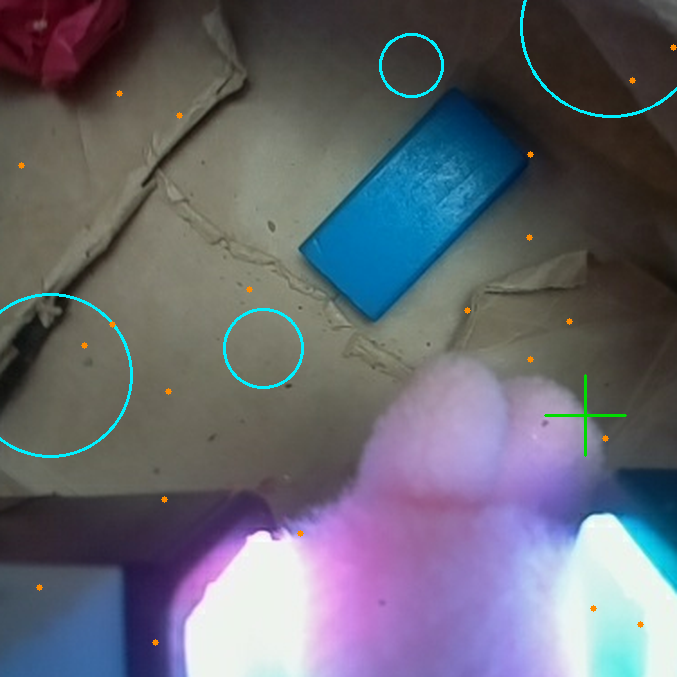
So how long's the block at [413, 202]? Estimated 0.07 metres.
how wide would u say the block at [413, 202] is Around 0.03 metres across.
